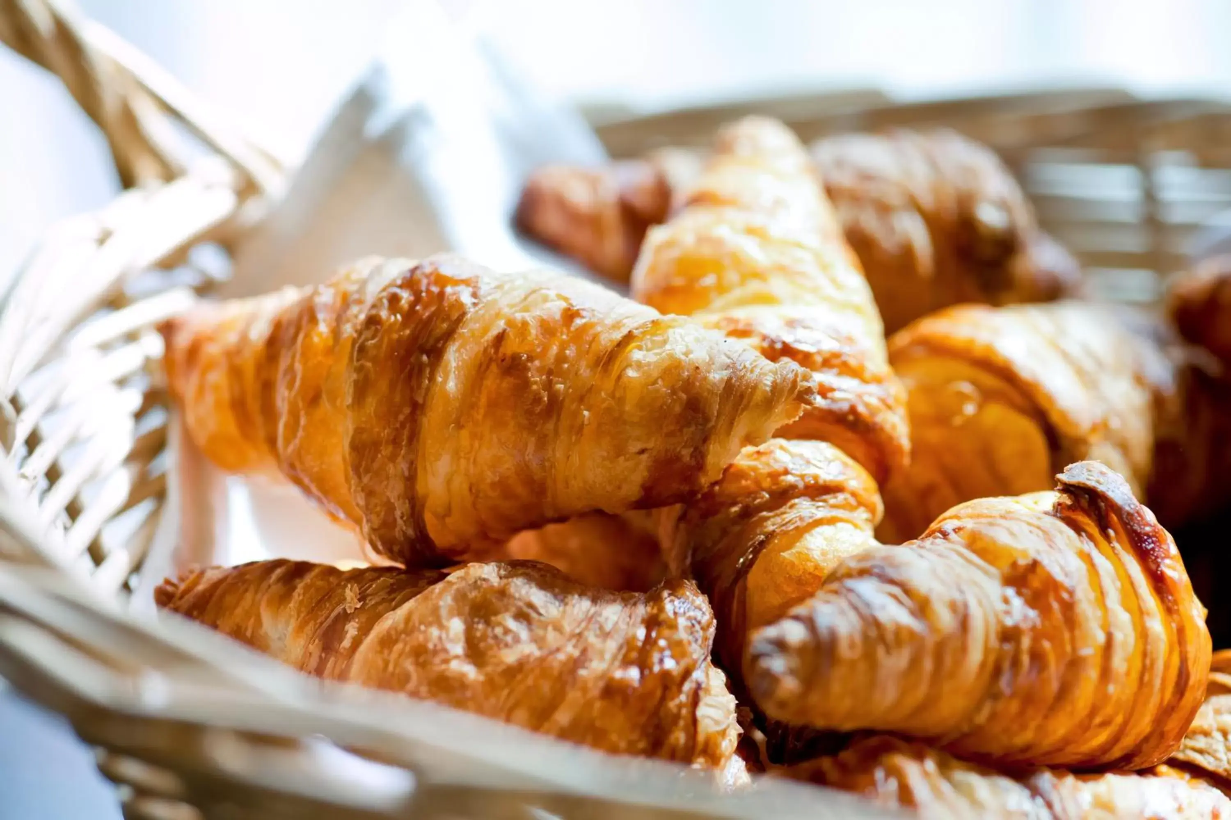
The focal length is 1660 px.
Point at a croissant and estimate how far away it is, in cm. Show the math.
Pixel: (468, 399)
Edge pixels: (168, 379), (798, 413)
Size in the image = √((798 − 168)² + (413 − 379)²) = 631 px
Physical size ≈ 13.0 cm
Depth = focal length × physical size / size in the image = 1660 × 13.0 / 631 = 34.2 cm
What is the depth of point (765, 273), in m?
0.40
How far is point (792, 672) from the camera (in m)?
0.28
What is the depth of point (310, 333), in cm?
37.0
